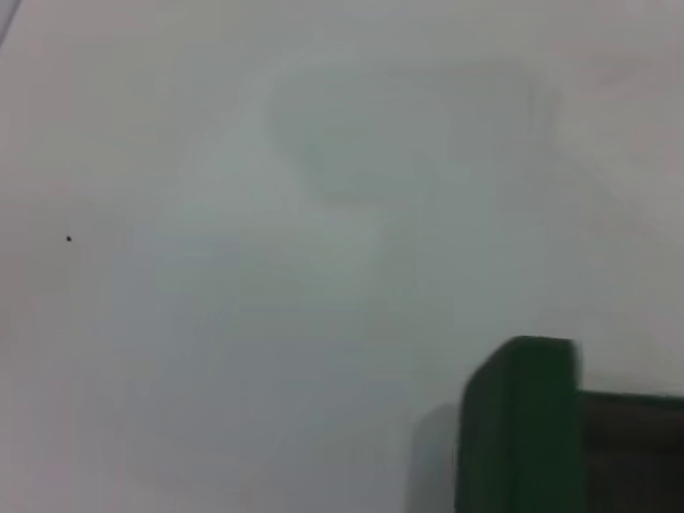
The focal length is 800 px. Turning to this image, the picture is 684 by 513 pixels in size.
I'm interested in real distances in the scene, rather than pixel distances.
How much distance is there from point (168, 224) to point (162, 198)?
0.012 m

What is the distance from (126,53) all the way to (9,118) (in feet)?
0.193

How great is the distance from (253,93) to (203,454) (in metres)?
0.147

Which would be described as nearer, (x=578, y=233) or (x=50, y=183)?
(x=578, y=233)

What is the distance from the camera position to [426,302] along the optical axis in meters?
0.285

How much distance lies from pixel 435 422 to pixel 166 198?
14.0 cm

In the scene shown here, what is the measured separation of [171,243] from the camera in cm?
31.6

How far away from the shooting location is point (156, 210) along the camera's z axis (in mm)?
322

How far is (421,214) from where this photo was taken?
29.8cm

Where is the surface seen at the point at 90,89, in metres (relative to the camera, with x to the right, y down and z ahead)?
(-0.109, -0.073, 0.351)

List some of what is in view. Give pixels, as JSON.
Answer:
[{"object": "case", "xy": [523, 466]}]

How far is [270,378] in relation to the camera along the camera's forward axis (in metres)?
0.287

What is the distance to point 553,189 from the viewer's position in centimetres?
29.1

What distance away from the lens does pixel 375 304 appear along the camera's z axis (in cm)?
28.9

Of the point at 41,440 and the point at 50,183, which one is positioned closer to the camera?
the point at 41,440

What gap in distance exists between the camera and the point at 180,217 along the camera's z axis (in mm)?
319

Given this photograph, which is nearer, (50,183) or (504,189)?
(504,189)

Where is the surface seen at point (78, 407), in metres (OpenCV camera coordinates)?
(-0.098, 0.057, 0.298)
